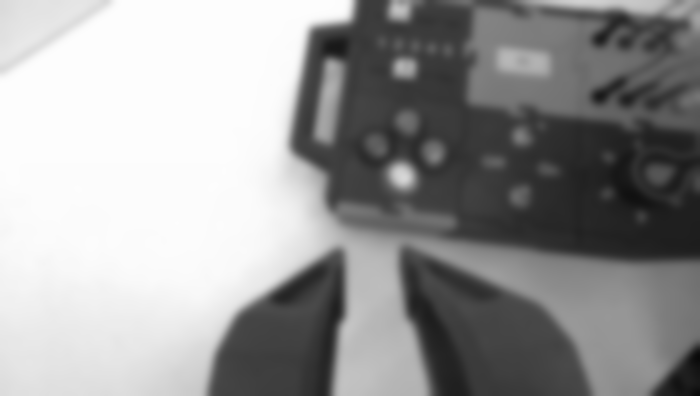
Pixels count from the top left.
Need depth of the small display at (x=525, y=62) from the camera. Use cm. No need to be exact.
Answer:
32 cm
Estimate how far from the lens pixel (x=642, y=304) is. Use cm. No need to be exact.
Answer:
36 cm
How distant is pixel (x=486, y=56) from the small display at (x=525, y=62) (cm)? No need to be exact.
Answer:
4 cm
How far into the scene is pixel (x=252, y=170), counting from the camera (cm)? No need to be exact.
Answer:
39 cm
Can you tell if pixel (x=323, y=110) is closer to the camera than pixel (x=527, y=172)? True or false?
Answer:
false
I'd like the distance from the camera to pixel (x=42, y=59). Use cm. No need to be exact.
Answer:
41 cm
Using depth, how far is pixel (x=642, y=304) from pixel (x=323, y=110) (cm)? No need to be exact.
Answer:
39 cm
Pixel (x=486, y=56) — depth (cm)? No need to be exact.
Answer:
32 cm
